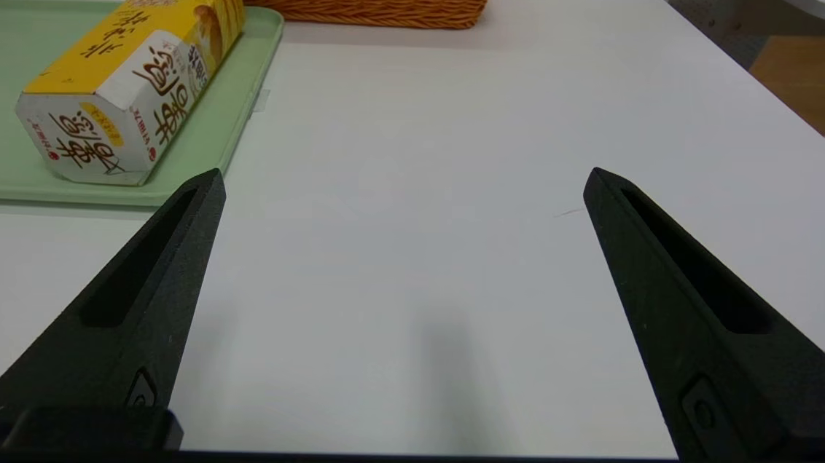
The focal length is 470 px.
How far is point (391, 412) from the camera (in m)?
0.18
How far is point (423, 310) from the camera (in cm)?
21.8
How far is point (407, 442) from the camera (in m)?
0.17
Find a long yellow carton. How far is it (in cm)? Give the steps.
Pixel: (133, 66)
Edges: (100, 22), (184, 121)
Span in pixels = √((184 − 100)² + (121 − 22)²) = 130 px
Physical span ≈ 7.6 cm
Depth = focal length × physical span ÷ span in pixels = 470 × 7.6 ÷ 130 = 27.5 cm
